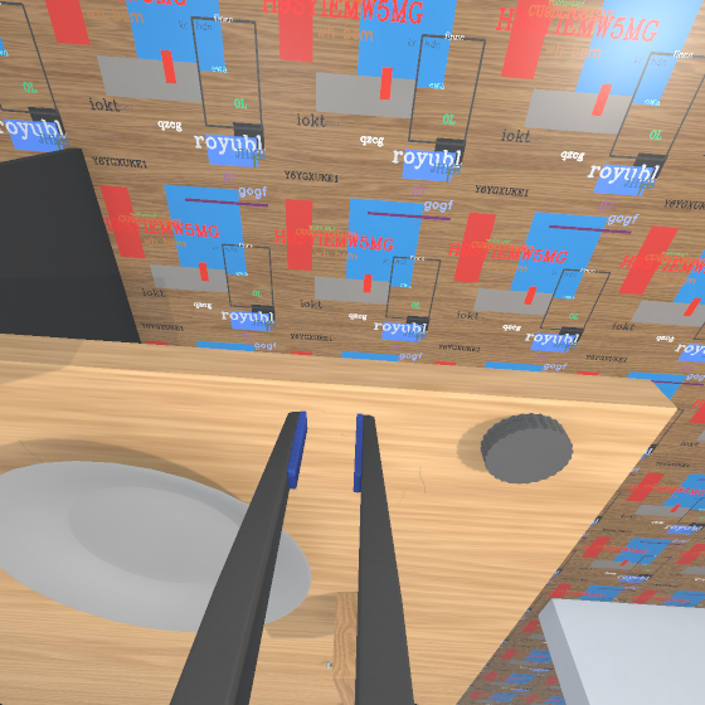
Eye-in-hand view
the cap near [525, 448] distance from the plate near [130, 543]:
312 mm
the spot at [679, 524] distance from the spot at [601, 217]:
1229 mm
the spot at [394, 404] distance from the spot at [598, 578]:
1897 mm
the spot at [484, 611] distance from the spot at [390, 115]:
734 mm
the cap near [525, 448] or the plate near [130, 543] farther away:
the plate
camera distance difference the spot at [598, 578] vs the spot at [394, 404]:
1347 mm
far object the spot at [601, 217] vs the spot at [484, 611]:
the spot at [601, 217]
the spot at [390, 115] distance to camera:
670 mm
